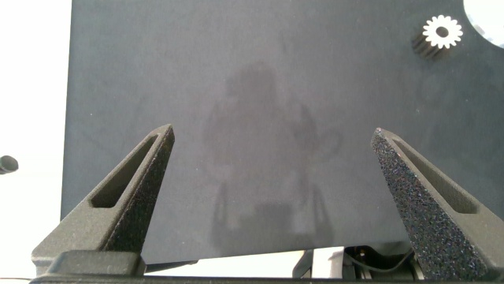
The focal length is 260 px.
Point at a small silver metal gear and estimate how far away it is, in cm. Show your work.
Position in the image: (439, 36)
Edges: (428, 21), (443, 49)
Size in the image = sqrt((443 - 428)^2 + (49 - 21)^2) = 32 px
True size ≈ 3.8 cm
Depth = focal length * true size / size in the image = 260 * 3.8 / 32 = 30.9 cm
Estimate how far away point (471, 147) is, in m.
0.30
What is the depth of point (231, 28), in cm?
34.4
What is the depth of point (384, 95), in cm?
31.4
